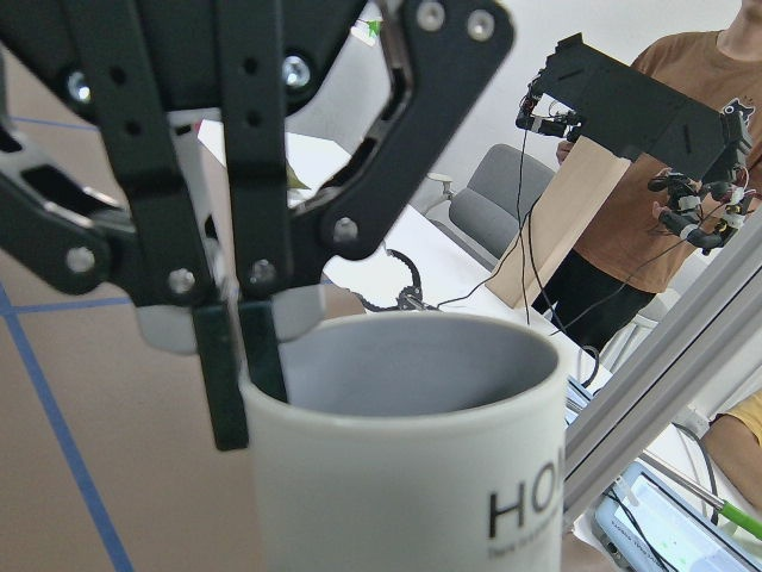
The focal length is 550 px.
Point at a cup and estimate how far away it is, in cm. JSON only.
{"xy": [411, 453], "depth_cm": 10.8}
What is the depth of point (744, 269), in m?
0.436
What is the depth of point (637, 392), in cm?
49.7
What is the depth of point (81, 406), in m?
0.446
